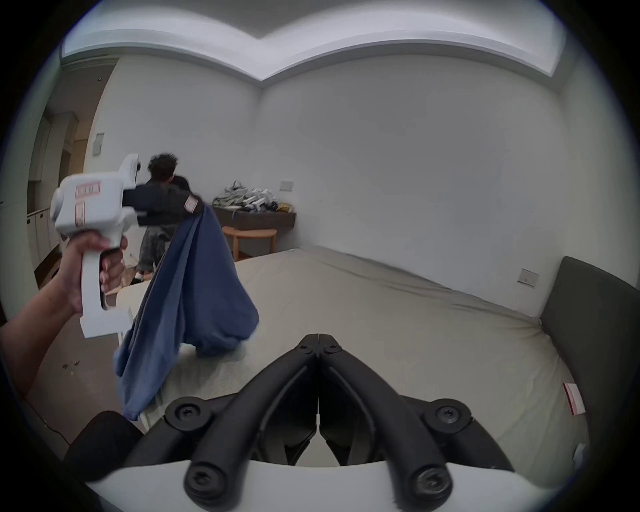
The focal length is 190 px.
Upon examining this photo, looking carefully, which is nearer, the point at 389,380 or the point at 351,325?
the point at 389,380

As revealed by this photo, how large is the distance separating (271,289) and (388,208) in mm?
986

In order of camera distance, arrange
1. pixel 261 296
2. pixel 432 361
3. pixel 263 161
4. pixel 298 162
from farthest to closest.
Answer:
1. pixel 263 161
2. pixel 298 162
3. pixel 261 296
4. pixel 432 361

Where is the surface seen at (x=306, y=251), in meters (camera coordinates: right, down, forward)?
(-0.106, -0.038, 1.471)

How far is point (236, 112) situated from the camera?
66.02 inches

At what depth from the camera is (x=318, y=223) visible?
1.66 metres

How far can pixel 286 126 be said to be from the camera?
166.3 centimetres

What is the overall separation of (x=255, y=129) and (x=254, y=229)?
150.0 centimetres

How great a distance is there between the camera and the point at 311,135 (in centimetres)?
152.7

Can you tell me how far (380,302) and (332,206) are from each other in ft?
3.12

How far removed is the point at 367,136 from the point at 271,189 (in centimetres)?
113.7

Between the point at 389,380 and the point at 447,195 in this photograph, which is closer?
the point at 389,380

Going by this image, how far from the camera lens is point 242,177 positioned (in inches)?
81.57

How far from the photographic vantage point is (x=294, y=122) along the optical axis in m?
1.60

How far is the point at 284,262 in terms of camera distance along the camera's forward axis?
3.876 ft

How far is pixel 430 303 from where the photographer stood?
87.7 cm

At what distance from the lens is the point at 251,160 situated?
2.05 m

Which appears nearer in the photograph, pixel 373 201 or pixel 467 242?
pixel 467 242

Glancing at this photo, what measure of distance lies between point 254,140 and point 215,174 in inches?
25.77

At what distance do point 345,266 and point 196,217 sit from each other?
1057 mm

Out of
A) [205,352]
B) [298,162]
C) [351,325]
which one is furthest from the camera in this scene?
[298,162]

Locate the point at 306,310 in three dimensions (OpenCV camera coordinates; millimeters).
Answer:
(-54, 211, 719)

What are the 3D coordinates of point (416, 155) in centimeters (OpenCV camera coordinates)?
(67.4, -70.7, 108.8)
